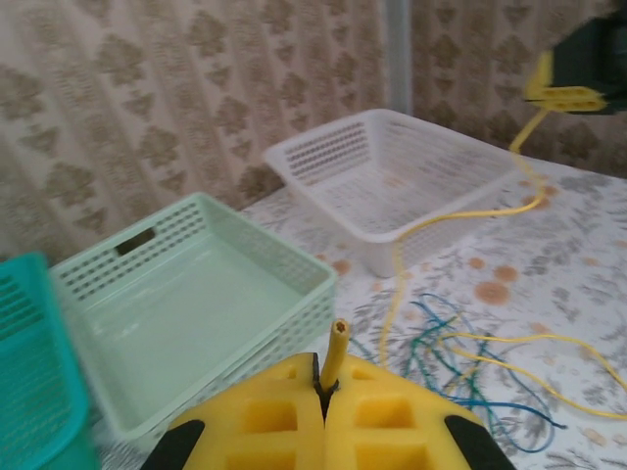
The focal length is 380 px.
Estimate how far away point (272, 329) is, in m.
0.37
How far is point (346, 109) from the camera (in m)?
0.85
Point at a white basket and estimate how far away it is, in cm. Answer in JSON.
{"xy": [375, 171], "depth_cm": 74.5}
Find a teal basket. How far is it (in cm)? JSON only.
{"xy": [44, 431], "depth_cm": 41.4}
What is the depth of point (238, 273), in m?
0.57
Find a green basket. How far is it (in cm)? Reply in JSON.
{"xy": [188, 303], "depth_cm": 54.1}
